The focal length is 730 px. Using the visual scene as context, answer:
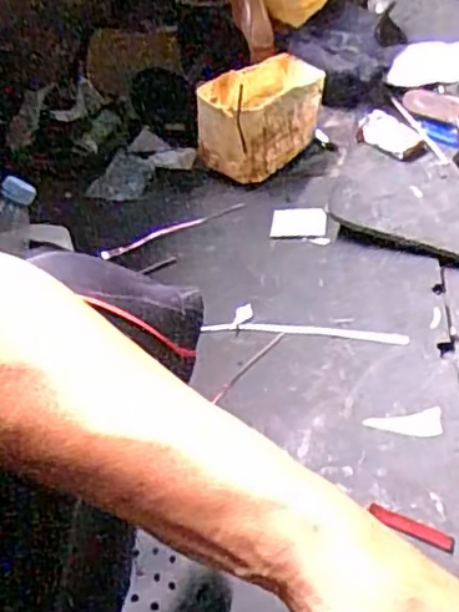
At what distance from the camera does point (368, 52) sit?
3.880 ft

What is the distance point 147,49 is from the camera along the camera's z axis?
50.22 inches

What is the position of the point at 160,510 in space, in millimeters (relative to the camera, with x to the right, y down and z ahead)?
(-24, 74, 266)

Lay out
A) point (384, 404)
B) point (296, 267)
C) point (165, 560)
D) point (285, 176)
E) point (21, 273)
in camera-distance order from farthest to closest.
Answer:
point (285, 176), point (296, 267), point (384, 404), point (165, 560), point (21, 273)

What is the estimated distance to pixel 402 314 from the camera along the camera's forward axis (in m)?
0.821

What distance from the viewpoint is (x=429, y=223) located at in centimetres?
91.4

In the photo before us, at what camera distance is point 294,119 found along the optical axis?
3.281 ft

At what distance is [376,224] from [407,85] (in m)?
0.357

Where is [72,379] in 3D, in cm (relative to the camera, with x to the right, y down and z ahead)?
(-5.9, 2.8, 28.4)

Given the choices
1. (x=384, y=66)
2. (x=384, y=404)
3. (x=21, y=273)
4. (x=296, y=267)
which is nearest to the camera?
(x=21, y=273)

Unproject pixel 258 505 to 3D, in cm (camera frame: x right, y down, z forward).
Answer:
(1.0, 6.6, 24.0)

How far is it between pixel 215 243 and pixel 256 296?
0.364 feet

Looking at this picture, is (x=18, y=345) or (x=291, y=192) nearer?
(x=18, y=345)

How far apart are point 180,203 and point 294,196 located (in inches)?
6.13

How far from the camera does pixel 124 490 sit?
27.2 cm

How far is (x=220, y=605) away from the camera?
62.6 cm

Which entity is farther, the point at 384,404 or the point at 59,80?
the point at 59,80

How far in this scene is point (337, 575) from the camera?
0.729 feet

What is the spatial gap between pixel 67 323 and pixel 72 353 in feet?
0.054

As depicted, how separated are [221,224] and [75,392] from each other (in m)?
0.687

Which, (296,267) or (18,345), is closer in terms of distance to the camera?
(18,345)

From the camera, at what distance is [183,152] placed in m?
1.062

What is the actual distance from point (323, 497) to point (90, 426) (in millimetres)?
90
